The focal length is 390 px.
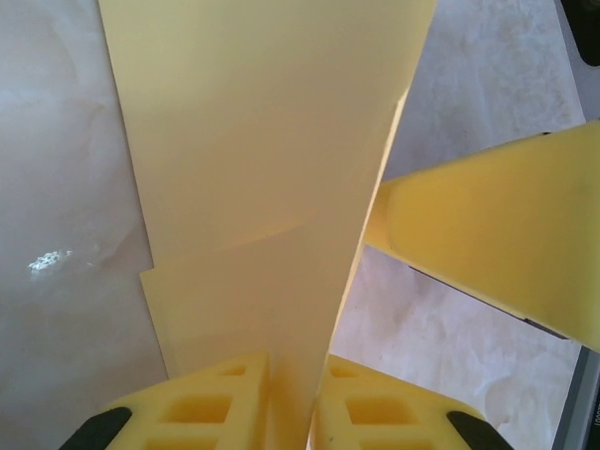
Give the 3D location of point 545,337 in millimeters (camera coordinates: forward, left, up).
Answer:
(272, -169, -78)

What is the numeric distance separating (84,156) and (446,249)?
82 millimetres

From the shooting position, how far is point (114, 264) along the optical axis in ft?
0.300

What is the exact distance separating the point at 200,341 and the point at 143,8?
0.085m

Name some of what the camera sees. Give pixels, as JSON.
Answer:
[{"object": "paper", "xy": [264, 134]}]

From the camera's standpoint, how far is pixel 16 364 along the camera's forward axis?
0.076 metres

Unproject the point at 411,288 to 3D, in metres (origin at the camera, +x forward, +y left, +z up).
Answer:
(0.171, -0.048, -0.027)

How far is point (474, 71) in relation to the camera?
0.243 metres

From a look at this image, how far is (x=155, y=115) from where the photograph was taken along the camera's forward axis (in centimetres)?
9.7

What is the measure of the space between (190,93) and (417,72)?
13.8 cm

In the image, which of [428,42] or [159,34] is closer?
[159,34]

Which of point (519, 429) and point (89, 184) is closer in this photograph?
point (89, 184)

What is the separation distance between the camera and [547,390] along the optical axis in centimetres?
26.3

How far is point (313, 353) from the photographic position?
3.13 inches

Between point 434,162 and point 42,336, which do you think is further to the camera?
point 434,162

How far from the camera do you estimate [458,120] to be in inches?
8.68

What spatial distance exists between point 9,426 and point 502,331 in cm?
23.3

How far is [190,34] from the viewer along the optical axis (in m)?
0.096
